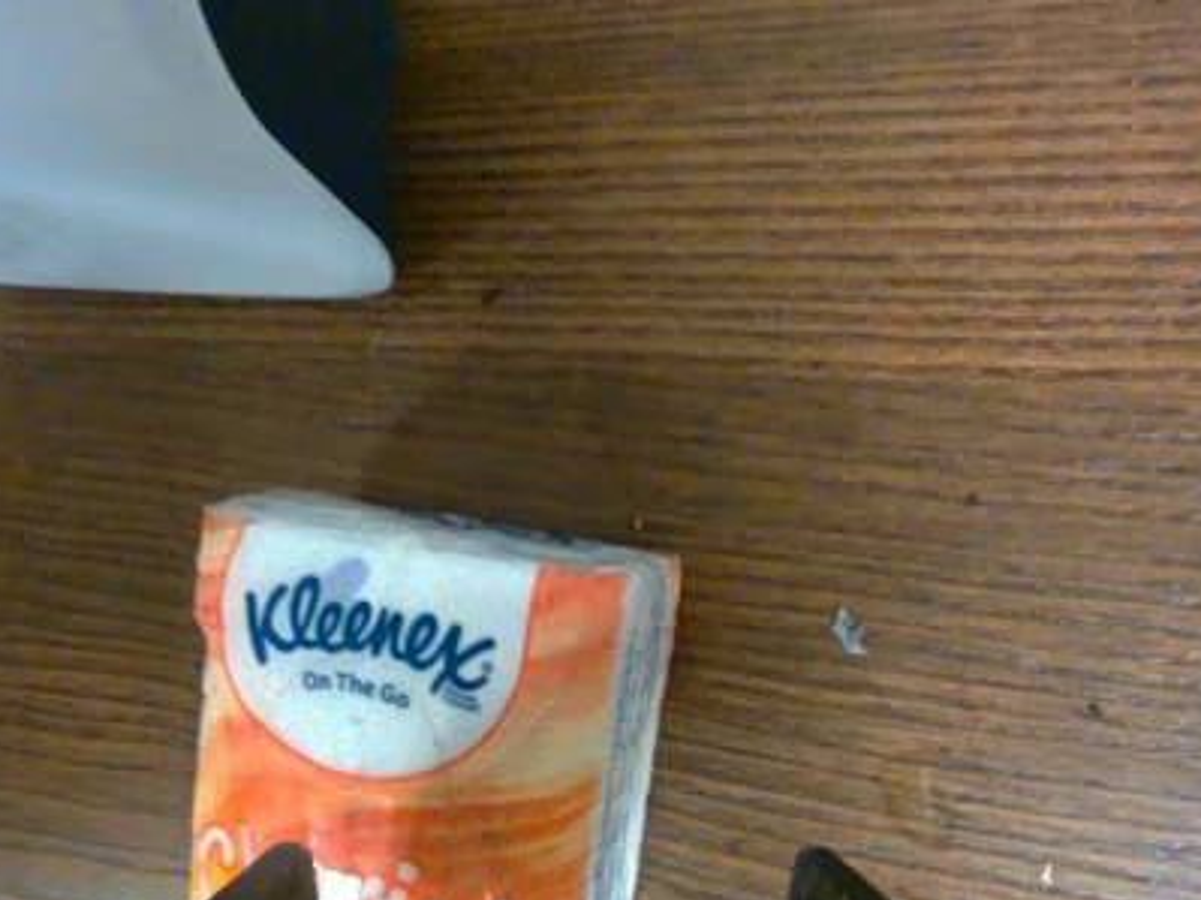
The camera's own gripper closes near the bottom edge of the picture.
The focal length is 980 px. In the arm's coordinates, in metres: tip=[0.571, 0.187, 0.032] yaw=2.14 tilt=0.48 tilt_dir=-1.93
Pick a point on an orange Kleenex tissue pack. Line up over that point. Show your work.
Orange Kleenex tissue pack: at (437, 645)
Spot straight below the gripper: (555, 882)
Error right in the image ≈ -0.012 m
Error up in the image ≈ 0.024 m
Image right, in the arm's axes = (cos(yaw), sin(yaw)) = (cos(2.14), sin(2.14)) = (-0.539, 0.842)
Image up, in the arm's axes = (-sin(yaw), cos(yaw)) = (-0.842, -0.539)
Move = error right × image right + error up × image up = -0.012 × (-0.539, 0.842) + 0.024 × (-0.842, -0.539) = (-0.014, -0.023) m
New position = tip + move = (0.571, 0.187) + (-0.014, -0.023) = (0.557, 0.164) m
Distance to move = √((-0.014)² + (-0.023)²) = 0.027 m
Lined up before moving (within 0.02 m)? 0.027 ≥ 0.02, so no
